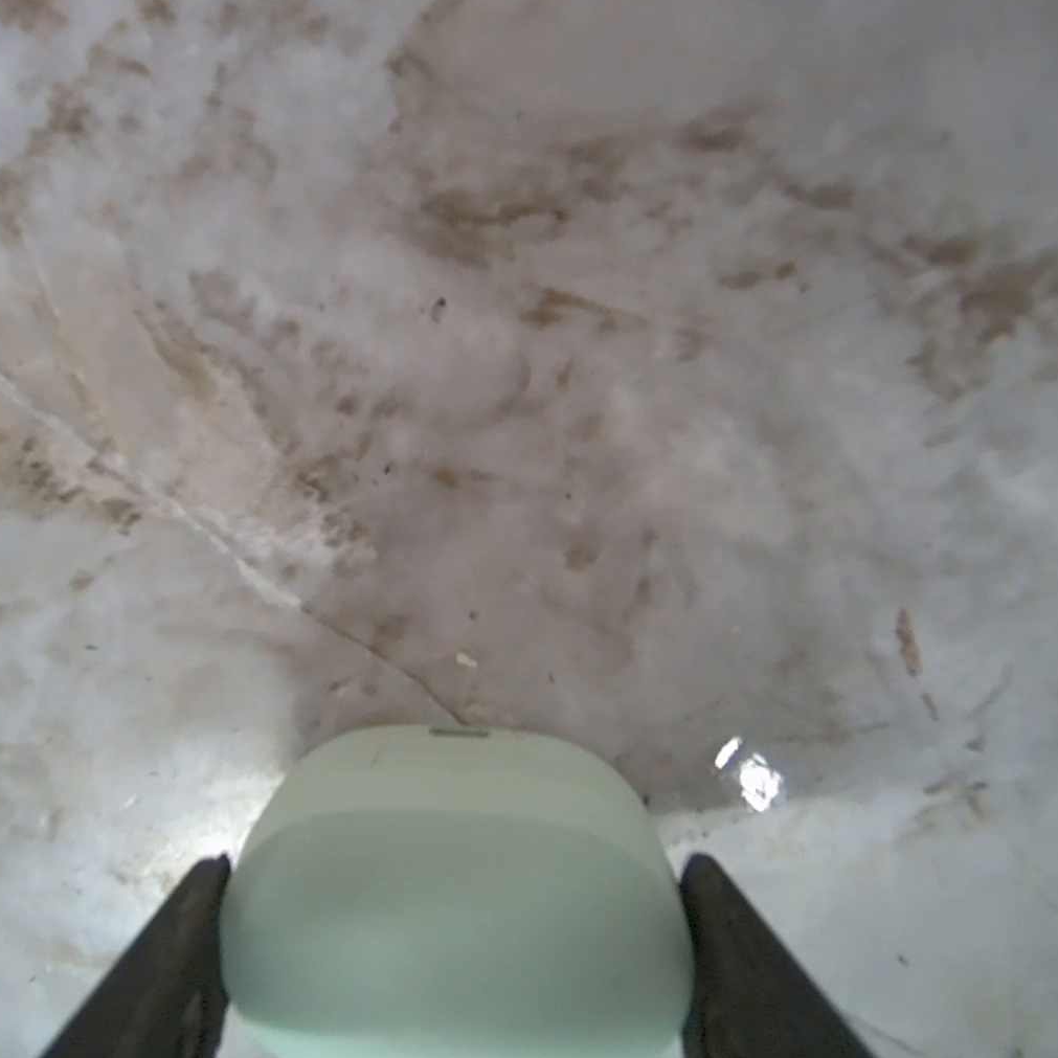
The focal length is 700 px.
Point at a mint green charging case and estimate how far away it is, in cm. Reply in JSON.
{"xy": [453, 925], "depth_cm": 8.1}
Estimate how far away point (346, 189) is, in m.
0.092
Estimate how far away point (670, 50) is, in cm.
8.6
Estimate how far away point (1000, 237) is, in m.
0.088
